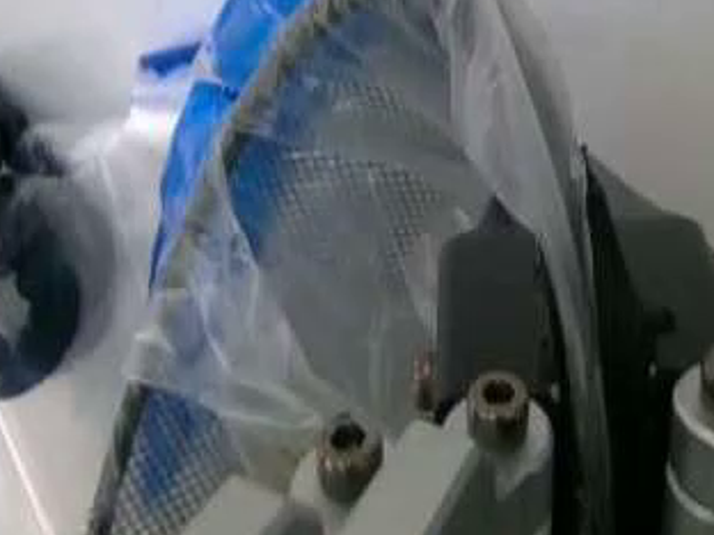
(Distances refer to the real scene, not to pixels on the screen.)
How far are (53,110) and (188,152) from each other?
0.14 m

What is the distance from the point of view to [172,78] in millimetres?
330

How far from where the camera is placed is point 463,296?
0.10 m

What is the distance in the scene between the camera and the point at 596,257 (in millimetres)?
112

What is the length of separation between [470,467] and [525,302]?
2.9 cm

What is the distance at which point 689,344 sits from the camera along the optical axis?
9.1cm

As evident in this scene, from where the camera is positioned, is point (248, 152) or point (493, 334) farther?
point (248, 152)

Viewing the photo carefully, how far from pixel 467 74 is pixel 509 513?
0.07m

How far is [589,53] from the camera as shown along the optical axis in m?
0.33

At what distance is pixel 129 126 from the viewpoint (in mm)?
343

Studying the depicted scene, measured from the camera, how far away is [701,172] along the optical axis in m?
0.34

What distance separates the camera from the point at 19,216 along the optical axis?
0.34 m

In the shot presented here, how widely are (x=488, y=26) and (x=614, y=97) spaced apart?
22.6cm

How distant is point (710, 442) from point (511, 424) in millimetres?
23

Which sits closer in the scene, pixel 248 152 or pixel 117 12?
pixel 248 152

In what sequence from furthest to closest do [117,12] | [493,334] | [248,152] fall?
[117,12]
[248,152]
[493,334]

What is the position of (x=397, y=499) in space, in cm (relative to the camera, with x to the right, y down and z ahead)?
(0.4, 1.7, 7.3)

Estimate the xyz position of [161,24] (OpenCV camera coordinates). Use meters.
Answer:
(-0.085, -0.082, 0.341)

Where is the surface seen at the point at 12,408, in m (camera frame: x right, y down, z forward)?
(-0.146, 0.044, 0.348)

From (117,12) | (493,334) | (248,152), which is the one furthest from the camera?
(117,12)

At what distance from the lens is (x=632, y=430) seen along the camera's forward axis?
0.311 feet
